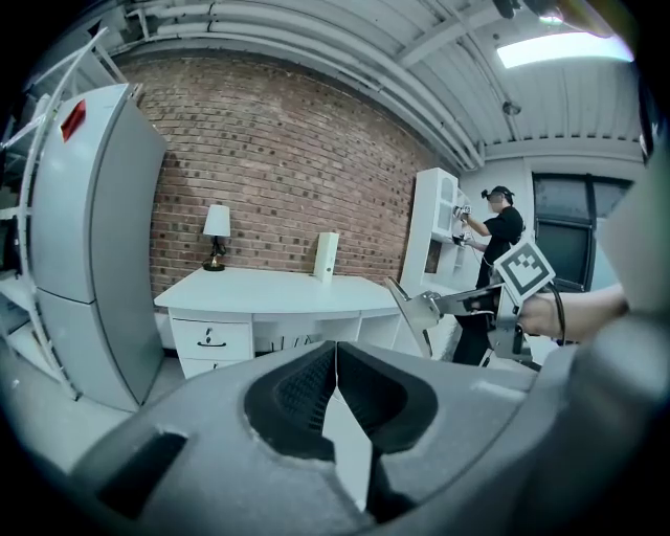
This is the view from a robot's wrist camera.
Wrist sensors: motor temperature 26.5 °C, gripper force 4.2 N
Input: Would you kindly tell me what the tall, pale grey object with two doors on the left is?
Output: A refrigerator
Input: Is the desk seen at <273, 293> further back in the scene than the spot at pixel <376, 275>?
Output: no
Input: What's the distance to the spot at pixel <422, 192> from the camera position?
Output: 1.460 metres
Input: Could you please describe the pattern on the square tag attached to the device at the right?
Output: It has a blocky black-and-white pattern, like a printed marker.
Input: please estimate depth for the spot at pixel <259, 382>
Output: 0.055 metres
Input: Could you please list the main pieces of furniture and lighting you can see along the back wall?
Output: A desk, a table lamp and a tall cabinet
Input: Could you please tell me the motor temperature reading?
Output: 26.5 °C
